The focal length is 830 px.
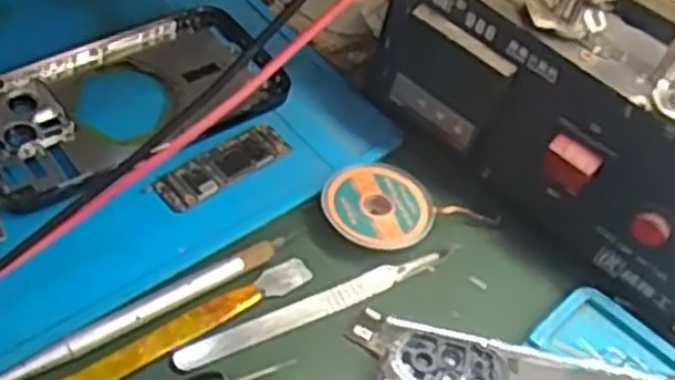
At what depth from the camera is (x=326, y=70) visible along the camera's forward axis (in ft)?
1.316

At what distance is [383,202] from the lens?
35.3 centimetres

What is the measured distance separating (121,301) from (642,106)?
0.195 meters

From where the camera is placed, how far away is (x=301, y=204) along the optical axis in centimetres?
35.4

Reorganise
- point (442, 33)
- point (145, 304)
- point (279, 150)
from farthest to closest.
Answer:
point (279, 150)
point (442, 33)
point (145, 304)

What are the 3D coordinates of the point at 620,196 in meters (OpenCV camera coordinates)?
(0.102, 0.002, 0.324)

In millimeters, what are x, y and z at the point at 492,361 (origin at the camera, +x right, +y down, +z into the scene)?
(56, 63, 318)

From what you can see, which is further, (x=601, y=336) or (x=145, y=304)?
(x=601, y=336)

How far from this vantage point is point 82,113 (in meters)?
0.349

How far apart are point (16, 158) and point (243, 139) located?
0.319 ft

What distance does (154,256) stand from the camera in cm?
32.0

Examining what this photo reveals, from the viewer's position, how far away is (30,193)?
32.2 cm

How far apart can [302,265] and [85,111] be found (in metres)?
0.115

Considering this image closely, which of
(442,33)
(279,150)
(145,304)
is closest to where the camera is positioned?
(145,304)

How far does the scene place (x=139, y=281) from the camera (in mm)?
312

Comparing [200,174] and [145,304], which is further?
[200,174]

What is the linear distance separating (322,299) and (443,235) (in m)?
0.062

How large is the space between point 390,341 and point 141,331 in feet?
0.303

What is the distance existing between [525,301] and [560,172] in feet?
0.179

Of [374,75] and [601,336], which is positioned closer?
[601,336]

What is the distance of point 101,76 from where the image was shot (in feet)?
1.207

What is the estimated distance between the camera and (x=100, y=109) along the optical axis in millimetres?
353

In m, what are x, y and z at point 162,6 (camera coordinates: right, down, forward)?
(-0.088, -0.093, 0.412)
